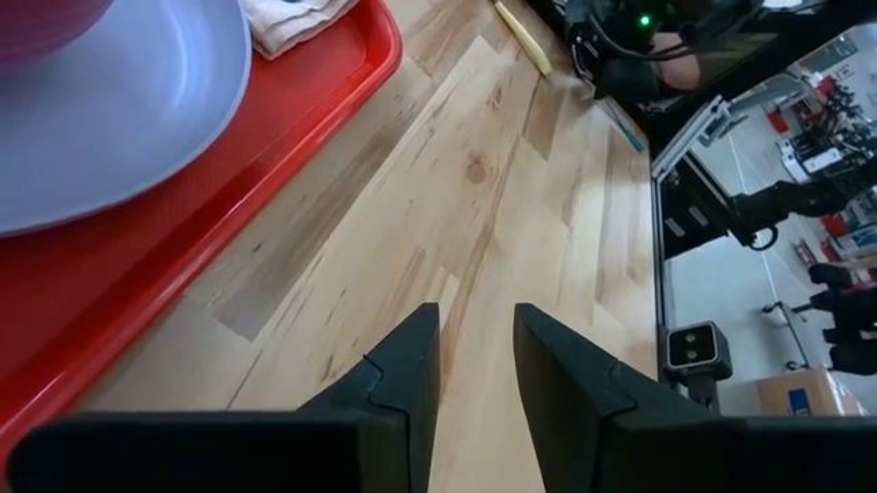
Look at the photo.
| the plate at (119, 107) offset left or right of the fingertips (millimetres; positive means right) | -158 |
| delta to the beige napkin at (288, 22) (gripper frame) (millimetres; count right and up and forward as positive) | [-110, 97, 221] |
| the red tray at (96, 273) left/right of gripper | left |
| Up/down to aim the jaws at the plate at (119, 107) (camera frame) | up |
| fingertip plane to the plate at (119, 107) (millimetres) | 114 |
